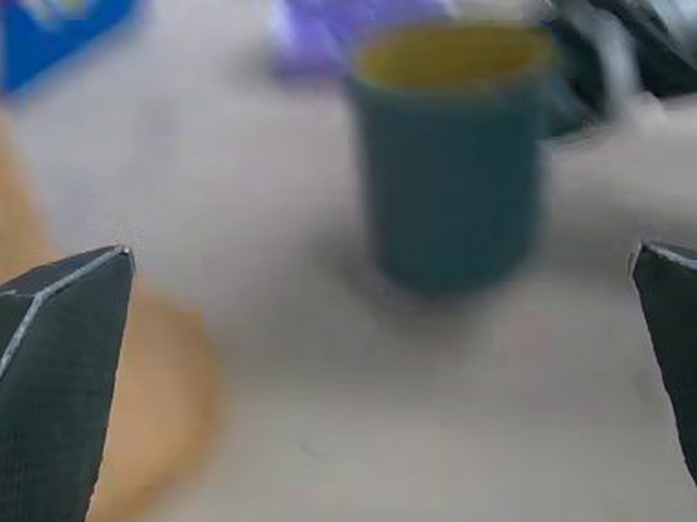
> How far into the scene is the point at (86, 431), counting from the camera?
Approx. 8.2 cm.
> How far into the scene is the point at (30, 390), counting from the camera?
Approx. 6.8 cm.
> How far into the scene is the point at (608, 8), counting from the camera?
Approx. 29.0 cm.
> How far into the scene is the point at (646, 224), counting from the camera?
Approx. 35.5 cm.
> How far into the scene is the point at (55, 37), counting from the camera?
Approx. 53.9 cm.
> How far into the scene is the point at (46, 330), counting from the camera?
Approx. 7.2 cm.
